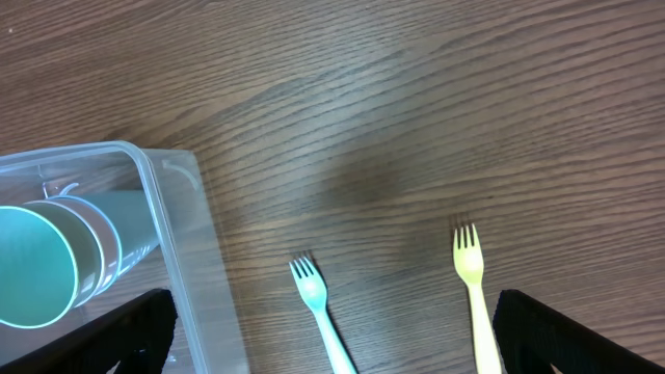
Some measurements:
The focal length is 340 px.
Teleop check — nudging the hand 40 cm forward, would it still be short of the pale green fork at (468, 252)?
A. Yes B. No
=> B.
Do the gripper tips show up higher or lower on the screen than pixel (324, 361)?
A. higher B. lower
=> A.
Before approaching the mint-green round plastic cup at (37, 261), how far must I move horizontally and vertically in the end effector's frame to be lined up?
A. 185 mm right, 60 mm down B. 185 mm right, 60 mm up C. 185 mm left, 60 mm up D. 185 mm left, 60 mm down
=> D.
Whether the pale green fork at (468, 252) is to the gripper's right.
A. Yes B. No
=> A.
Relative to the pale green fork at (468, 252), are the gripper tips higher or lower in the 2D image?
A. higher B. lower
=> B.
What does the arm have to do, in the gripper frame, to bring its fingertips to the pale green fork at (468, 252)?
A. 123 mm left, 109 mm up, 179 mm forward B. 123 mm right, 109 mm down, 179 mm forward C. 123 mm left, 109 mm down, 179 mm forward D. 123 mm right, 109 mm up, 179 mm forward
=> B.
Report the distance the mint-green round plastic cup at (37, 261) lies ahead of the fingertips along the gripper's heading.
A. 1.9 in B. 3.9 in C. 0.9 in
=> B.
